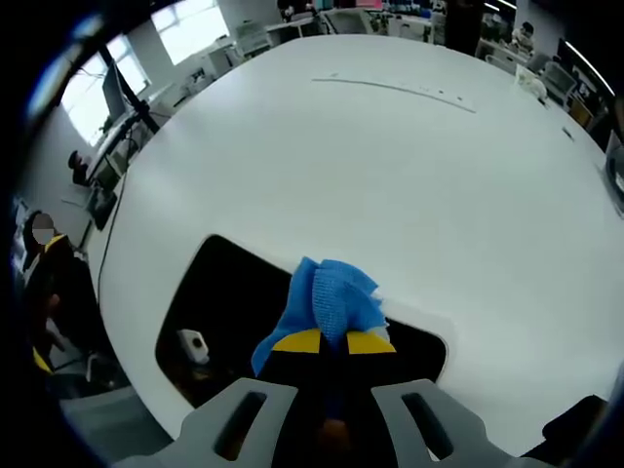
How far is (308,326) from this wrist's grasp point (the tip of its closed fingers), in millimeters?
25

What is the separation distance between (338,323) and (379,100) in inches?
11.56

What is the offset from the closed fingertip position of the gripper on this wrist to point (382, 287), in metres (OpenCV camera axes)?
(0.031, -0.020, 0.014)

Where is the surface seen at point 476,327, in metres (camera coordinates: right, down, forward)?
(0.116, 0.067, 0.114)

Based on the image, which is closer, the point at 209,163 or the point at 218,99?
the point at 209,163

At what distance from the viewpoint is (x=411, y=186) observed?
173mm

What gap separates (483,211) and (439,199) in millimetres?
49

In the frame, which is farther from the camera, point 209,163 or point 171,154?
point 171,154

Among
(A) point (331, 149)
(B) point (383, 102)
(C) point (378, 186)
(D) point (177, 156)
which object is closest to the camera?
(C) point (378, 186)

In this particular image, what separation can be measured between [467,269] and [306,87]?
1.211ft

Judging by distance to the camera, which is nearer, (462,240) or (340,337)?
(340,337)

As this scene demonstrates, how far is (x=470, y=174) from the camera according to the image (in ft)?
0.557

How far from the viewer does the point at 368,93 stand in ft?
0.850

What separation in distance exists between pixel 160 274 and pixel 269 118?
0.850 feet

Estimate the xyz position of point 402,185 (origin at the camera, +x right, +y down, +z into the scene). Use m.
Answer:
(0.072, -0.049, 0.175)

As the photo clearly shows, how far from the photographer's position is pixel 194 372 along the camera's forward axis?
12.6 cm

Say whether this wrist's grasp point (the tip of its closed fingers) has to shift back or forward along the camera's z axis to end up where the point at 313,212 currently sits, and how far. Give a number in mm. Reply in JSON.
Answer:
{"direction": "forward", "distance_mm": 50}

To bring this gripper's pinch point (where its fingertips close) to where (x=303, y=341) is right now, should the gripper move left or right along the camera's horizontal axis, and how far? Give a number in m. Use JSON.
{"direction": "left", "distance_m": 0.021}

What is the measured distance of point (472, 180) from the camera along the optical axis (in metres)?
0.166

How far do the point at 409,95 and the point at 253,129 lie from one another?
0.817 ft

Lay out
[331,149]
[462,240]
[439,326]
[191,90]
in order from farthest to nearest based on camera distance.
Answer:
[191,90] > [331,149] > [462,240] > [439,326]

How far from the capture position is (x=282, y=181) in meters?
0.199

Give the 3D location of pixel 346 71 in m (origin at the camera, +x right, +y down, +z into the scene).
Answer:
(0.047, -0.339, 0.315)

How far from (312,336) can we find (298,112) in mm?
283

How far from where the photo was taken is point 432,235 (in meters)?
0.151

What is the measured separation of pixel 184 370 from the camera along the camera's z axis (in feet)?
0.417

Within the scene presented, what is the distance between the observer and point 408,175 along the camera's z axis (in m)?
0.179
